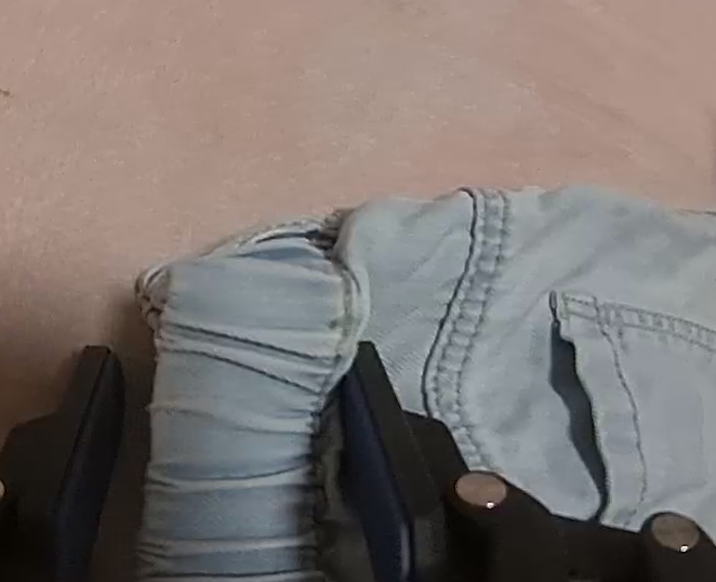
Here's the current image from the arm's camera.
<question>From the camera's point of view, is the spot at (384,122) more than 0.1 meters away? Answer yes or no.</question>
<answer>yes</answer>
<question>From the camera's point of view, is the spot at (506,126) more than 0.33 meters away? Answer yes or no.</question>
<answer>no</answer>
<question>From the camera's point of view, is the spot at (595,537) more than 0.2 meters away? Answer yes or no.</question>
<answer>no</answer>
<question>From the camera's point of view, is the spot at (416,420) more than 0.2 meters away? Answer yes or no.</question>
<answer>no</answer>
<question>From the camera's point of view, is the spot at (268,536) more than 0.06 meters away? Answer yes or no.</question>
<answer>yes</answer>
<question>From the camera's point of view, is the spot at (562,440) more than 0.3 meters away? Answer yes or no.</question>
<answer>no</answer>
